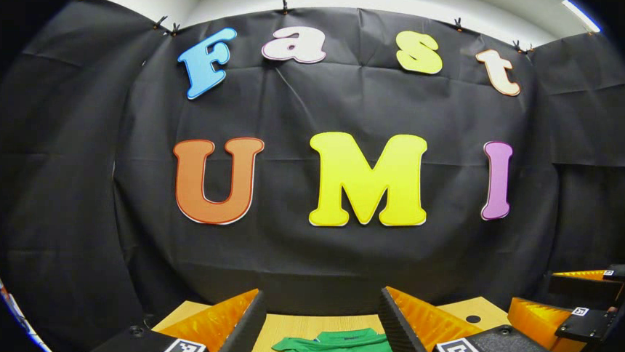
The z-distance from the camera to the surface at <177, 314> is 50.2 cm.
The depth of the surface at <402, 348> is 7.6 cm.
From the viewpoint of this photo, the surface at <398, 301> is 11.4 cm away.
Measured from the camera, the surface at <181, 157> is 66.5 cm away.
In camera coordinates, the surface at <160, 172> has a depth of 64.5 cm.
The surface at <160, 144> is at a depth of 65.5 cm.
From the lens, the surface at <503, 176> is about 56.4 cm away.
